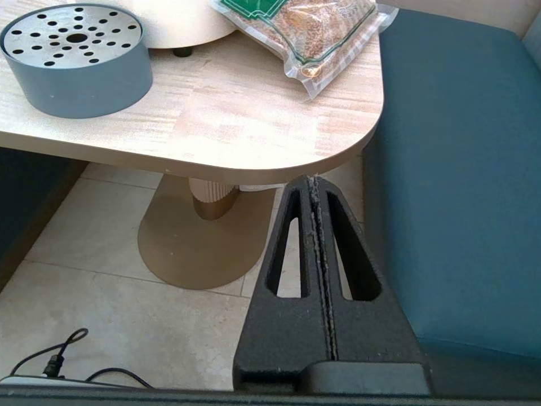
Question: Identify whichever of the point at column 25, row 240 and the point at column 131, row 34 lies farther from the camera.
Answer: The point at column 25, row 240

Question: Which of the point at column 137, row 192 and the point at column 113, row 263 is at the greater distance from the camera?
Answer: The point at column 137, row 192

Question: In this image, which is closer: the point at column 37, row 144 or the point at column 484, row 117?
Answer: The point at column 37, row 144

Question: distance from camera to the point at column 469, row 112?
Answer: Roughly 33.3 inches

